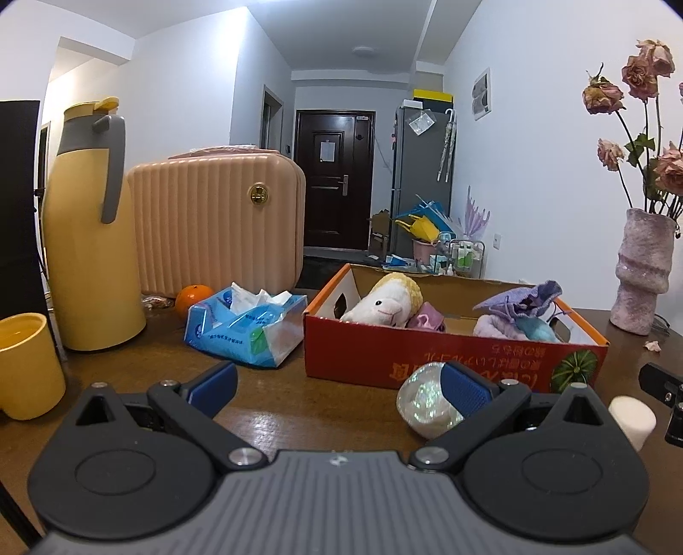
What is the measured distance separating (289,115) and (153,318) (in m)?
4.36

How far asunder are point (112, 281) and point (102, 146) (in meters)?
0.17

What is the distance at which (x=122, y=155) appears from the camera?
0.27 metres

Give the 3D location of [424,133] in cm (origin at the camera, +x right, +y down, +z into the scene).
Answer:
(78.3, -141.4, 267.0)

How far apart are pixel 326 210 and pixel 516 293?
14.659 ft

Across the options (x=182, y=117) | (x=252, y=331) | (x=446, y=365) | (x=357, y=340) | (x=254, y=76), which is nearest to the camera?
(x=446, y=365)

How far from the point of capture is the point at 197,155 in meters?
0.48

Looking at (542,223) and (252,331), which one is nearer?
(252,331)

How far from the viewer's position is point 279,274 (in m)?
0.46

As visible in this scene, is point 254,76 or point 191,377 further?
point 254,76

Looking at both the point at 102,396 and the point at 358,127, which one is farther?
the point at 358,127

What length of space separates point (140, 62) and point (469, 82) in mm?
3152

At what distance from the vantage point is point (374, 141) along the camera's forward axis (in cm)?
425.0

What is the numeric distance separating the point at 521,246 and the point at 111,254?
1.64 m

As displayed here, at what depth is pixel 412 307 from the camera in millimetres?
355

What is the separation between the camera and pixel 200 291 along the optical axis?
410 millimetres

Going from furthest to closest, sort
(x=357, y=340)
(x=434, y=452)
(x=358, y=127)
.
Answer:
(x=358, y=127)
(x=357, y=340)
(x=434, y=452)

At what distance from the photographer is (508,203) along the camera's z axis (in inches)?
62.05

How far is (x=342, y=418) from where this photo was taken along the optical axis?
0.26 m

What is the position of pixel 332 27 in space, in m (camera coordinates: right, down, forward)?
(-0.080, -2.685, 2.522)

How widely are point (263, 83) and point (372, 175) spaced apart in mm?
2085

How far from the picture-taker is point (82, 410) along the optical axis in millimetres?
66

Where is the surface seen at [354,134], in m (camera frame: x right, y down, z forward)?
(0.203, -2.174, 4.260)
